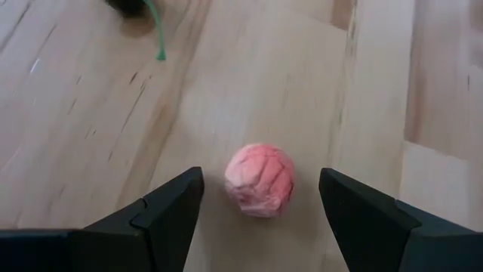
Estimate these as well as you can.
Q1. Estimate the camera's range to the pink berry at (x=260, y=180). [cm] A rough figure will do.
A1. 9cm

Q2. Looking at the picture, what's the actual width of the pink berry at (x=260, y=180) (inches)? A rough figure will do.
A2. 1in

